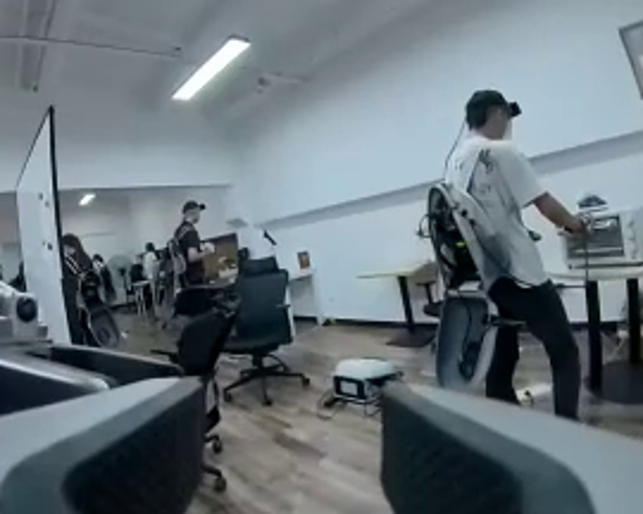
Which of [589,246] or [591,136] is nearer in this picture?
[589,246]

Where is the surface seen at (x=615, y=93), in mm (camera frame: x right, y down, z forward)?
(2254, -1155, 2155)

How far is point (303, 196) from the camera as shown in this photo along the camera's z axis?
4461mm

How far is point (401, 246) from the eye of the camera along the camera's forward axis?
147.83 inches

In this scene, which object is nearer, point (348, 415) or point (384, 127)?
point (348, 415)

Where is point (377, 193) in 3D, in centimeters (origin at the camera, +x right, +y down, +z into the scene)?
(59.8, -66.3, 375.6)

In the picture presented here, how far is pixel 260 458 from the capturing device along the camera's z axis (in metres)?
1.90

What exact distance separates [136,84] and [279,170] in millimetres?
2196

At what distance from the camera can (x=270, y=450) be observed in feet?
6.45

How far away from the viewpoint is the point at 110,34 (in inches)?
111.73

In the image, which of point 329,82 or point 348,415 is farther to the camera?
point 329,82

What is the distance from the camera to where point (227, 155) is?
16.316 feet

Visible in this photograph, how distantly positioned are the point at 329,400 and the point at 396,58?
10.422 ft

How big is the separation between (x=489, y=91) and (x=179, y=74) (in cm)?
365.0

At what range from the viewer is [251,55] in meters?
3.63

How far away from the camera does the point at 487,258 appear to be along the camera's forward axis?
1.49m

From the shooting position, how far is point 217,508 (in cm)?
148.4

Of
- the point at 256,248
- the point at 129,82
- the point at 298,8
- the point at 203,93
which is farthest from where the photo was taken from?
the point at 256,248

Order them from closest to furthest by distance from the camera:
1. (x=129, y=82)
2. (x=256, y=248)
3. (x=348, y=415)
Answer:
(x=348, y=415), (x=129, y=82), (x=256, y=248)

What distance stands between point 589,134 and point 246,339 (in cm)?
312.5

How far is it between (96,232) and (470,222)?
4.55m

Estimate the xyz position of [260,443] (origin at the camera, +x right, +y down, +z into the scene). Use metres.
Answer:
(-0.347, 1.133, 2.049)

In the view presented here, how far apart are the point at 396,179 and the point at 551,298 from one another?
93.19 inches
